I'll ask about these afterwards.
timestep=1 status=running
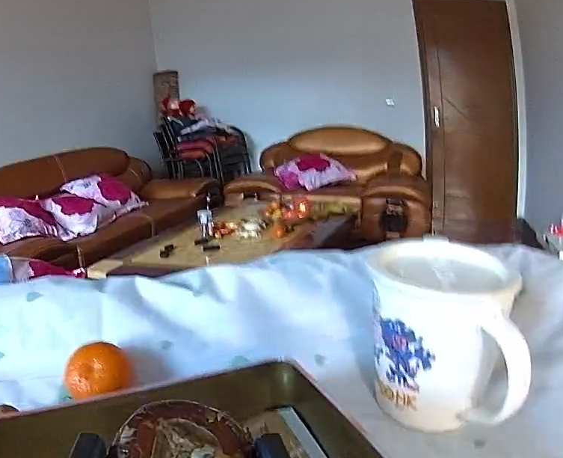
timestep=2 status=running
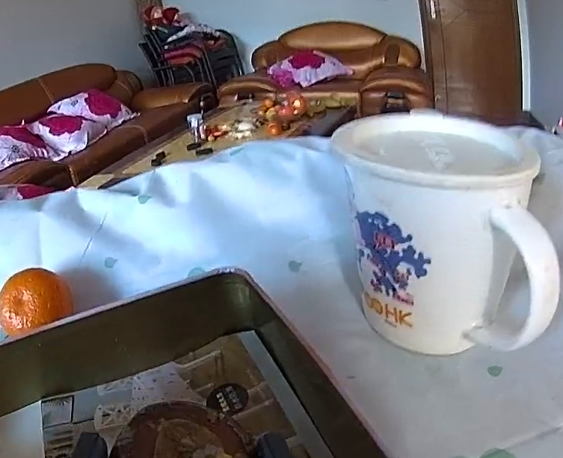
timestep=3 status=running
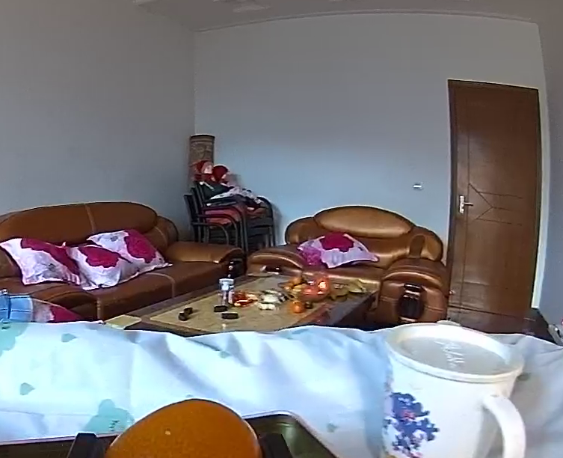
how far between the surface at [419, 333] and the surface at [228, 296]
1.71 metres

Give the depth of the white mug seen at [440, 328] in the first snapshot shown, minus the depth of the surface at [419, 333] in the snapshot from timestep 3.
-0.08 metres

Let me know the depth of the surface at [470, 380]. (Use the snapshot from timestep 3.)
0.24 metres

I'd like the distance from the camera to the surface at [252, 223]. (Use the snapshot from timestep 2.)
0.29 metres

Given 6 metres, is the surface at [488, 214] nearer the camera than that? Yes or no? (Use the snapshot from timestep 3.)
yes

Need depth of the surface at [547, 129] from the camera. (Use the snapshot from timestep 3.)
3.78 metres

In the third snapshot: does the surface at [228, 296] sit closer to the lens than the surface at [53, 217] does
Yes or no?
yes

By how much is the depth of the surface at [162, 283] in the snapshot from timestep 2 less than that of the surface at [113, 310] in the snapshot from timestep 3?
2.02 metres

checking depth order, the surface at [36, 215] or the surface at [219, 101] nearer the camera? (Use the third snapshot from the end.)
the surface at [36, 215]

